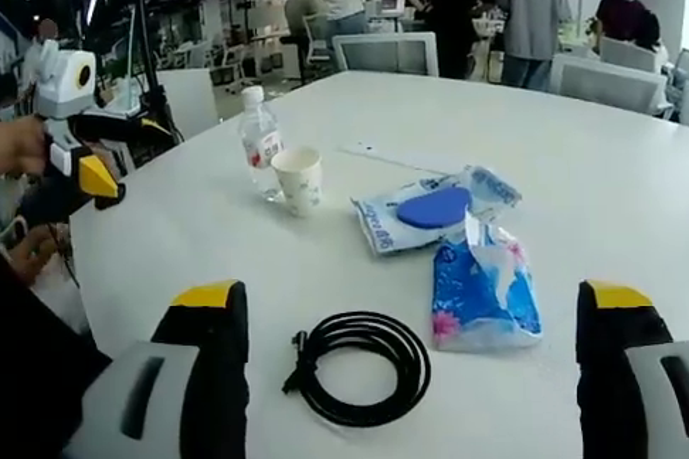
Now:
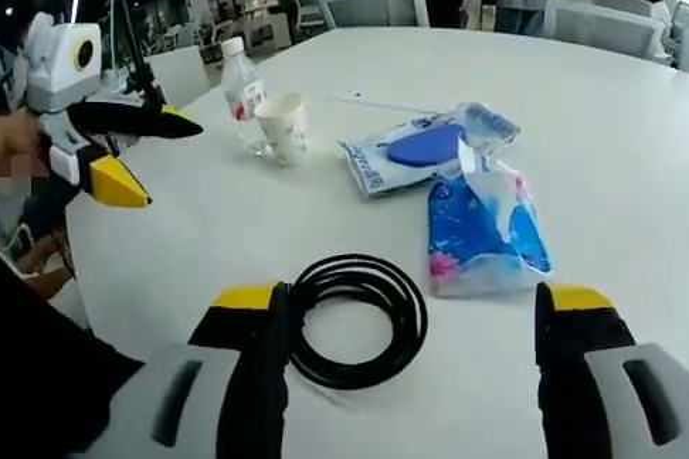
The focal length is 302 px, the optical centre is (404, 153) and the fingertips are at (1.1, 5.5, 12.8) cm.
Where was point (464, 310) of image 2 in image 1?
[464, 363]
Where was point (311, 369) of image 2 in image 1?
[323, 407]
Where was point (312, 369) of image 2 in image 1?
[324, 407]
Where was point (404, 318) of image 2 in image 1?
[408, 368]
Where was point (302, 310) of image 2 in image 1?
[315, 356]
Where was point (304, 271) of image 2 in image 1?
[318, 324]
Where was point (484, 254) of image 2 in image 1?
[482, 318]
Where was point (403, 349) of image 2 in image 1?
[408, 395]
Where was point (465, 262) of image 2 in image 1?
[465, 323]
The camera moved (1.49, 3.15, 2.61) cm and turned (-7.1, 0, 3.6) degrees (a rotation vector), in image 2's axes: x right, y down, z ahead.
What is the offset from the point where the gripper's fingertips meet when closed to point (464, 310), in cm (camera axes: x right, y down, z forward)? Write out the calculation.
Same point in image 1: (464, 363)
Lens distortion: too large to triangulate
Estimated depth: about 22.2 cm
Right of the camera: about 5.0 cm
Down from the camera: about 13.0 cm
From the fingertips = (right, down, depth) - fingertips = (5.0, 13.0, 22.2) - (1.1, 5.5, 12.8) = (3.9, 7.5, 9.4) cm
Is that point where the fingertips would close? no
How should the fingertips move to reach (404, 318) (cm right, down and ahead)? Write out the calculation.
Same point in image 1: (408, 368)
Lens distortion: too large to triangulate
Estimated depth: about 20.8 cm
Right of the camera: about 0.0 cm
Down from the camera: about 12.7 cm
From the fingertips = (right, down, depth) - fingertips = (0.0, 12.7, 20.8) - (1.1, 5.5, 12.8) = (-1.1, 7.2, 8.0) cm
Is that point where the fingertips would close? no
